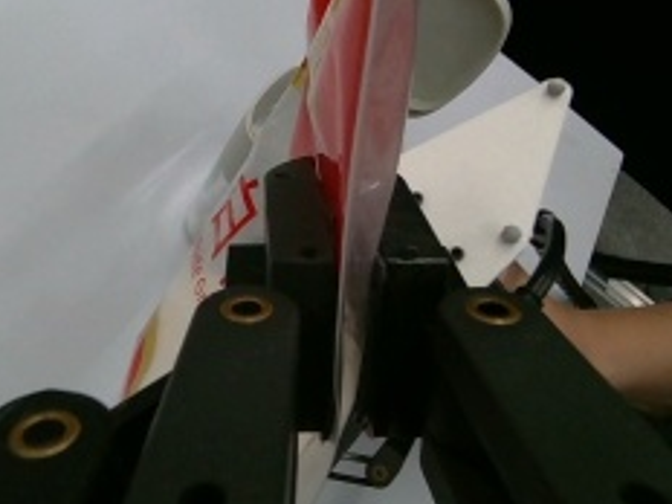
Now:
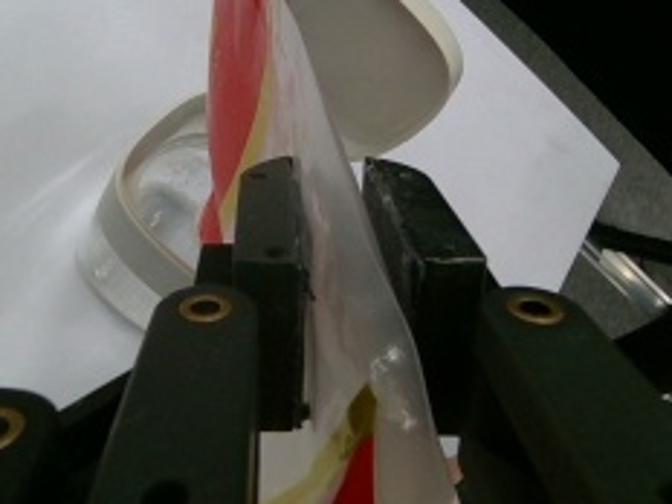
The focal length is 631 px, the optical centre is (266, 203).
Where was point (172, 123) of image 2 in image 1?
[277, 91]
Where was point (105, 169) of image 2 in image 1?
[203, 157]
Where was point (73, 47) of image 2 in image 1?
[159, 68]
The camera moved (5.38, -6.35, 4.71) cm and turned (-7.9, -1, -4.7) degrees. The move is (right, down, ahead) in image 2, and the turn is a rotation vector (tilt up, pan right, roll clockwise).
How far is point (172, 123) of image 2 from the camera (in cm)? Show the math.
Match in image 1: (277, 91)
Lens distortion: small
Without the rotation = (277, 91) rotated by (7.9, 1, 4.7) degrees = (302, 0)
Parallax in x = 302 - 172 = 130 px
Pixels from centre = 302 - 266 = 36 px
Depth = (focal length * move right - pixels from centre * move ahead) / parallax = (631 * 5.38 - 36 * 4.71) / 130 = (3394.78 - 169.56) / 130 = 3225.22 / 130 = 24.8 cm
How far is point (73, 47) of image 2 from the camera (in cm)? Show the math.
Match in image 1: (159, 68)
Lens distortion: small
Without the rotation = (159, 68) rotated by (7.9, 1, 4.7) degrees = (182, -34)
Parallax in x = 182 - 73 = 109 px
Pixels from centre = 182 - 266 = -84 px
Depth = (focal length * move right - pixels from centre * move ahead) / parallax = (631 * 5.38 - (-84) * 4.71) / 109 = (3394.78 - (-395.64)) / 109 = 3790.42 / 109 = 34.8 cm
